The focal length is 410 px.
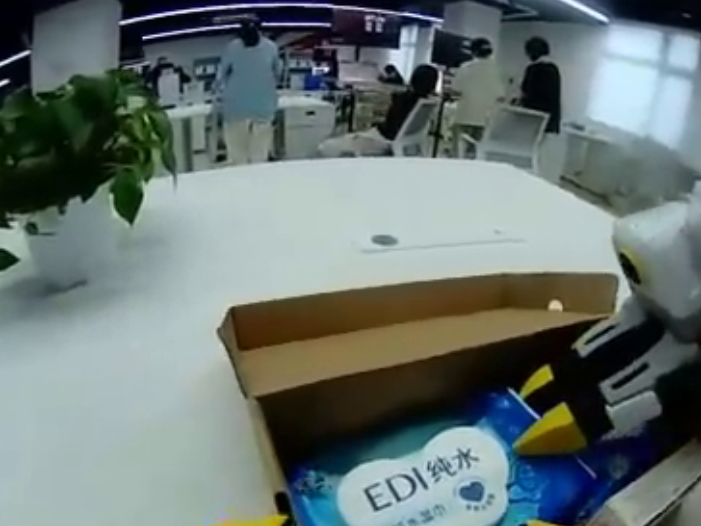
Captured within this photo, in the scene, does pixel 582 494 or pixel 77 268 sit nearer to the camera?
pixel 582 494

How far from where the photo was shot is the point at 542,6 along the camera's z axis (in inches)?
173.53

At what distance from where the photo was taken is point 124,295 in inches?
18.32

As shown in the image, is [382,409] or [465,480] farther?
[382,409]

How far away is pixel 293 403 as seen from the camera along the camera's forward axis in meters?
0.21

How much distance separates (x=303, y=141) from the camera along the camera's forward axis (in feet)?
10.00

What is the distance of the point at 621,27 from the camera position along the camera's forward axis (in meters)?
3.70

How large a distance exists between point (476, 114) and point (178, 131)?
2.20 metres

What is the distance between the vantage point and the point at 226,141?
2.68m

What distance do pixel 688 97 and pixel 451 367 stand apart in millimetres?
5014

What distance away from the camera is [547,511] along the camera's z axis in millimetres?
183

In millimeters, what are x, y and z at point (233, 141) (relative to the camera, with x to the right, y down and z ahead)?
(-823, -865, 2684)

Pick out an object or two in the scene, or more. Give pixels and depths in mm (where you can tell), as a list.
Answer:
- potted plant (52, 172)
- brown shoe box (278, 390): 208 mm
- white EDI label (418, 499): 199 mm
- table (4, 451)

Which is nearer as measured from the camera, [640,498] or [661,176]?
[640,498]

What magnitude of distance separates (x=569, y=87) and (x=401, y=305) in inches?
220.05

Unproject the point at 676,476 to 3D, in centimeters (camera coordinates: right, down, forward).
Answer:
(20.2, 12.5, 16.4)

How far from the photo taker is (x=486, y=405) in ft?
0.82

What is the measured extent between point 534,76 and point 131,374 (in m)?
3.27
